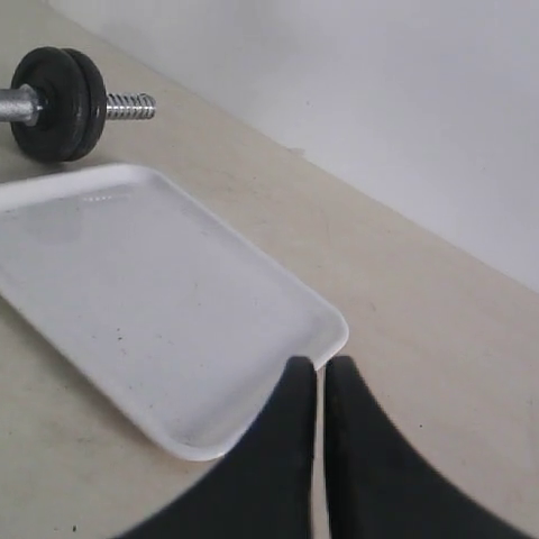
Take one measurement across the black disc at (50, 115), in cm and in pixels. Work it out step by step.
True size ~ 8.9 cm
Edge pixels: (50, 47), (50, 161)
Size in the image = 161 - 47 = 114 px
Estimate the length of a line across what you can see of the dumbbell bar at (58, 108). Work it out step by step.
True size ~ 9.5 cm
Edge pixels: (29, 156), (90, 59)
Size in the image = sqrt((90 - 29)**2 + (156 - 59)**2) = 115 px
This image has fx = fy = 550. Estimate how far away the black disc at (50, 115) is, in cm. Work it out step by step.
Distance = focal length * true size / size in the image = 550 * 8.9 / 114 = 42.9 cm
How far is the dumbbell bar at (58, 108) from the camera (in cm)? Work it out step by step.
Distance = focal length * true size / size in the image = 550 * 9.5 / 115 = 45.4 cm
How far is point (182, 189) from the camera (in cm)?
50.4
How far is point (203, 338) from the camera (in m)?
0.38
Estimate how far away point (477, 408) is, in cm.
44.1
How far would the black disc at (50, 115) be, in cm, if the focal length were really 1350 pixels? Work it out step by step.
Distance = focal length * true size / size in the image = 1350 * 8.9 / 114 = 105.4 cm
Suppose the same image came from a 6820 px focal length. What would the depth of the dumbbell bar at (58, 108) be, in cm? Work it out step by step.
Distance = focal length * true size / size in the image = 6820 * 9.5 / 115 = 563.4 cm
